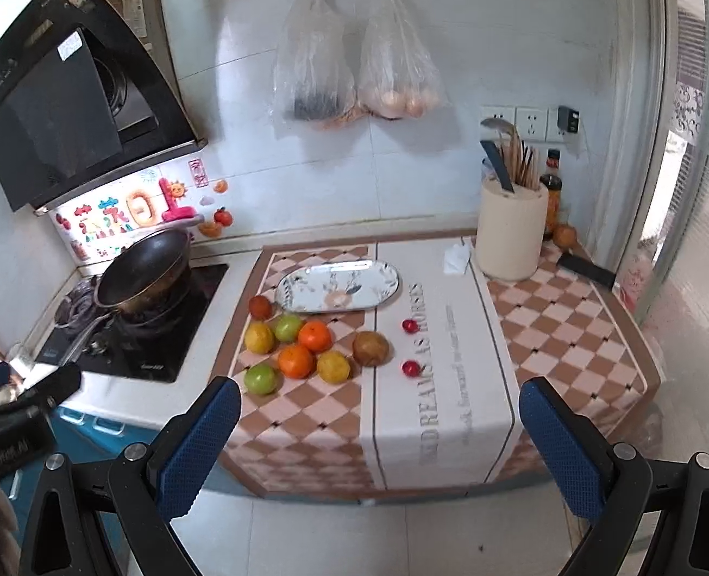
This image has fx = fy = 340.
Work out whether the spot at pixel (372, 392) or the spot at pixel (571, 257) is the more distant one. the spot at pixel (571, 257)
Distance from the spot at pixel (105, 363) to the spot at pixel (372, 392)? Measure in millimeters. 695 millimetres
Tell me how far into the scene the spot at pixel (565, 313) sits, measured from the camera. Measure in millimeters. 601 millimetres
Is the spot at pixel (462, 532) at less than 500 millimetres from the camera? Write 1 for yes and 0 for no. 0
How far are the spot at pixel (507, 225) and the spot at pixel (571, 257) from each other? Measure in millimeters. 253 millimetres
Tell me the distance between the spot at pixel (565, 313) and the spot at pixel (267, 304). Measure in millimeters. 639 millimetres
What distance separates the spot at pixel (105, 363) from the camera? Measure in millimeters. 683 millimetres
